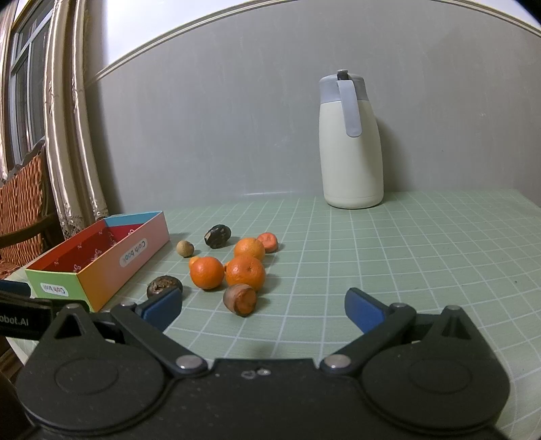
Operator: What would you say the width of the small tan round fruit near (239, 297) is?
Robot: 3.2 cm
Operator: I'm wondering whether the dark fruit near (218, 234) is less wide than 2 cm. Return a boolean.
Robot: False
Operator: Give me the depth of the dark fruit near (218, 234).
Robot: 39.0 cm
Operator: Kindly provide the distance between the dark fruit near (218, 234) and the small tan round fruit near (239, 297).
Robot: 17.9 cm
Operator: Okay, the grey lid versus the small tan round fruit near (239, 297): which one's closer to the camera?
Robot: The small tan round fruit
